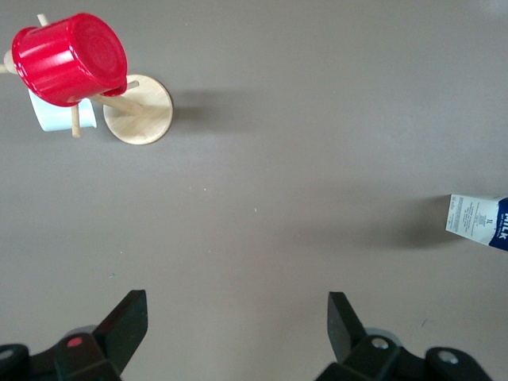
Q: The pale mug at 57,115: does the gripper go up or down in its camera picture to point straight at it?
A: up
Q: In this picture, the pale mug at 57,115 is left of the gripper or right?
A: left
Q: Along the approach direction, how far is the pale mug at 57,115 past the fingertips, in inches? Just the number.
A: 9.8
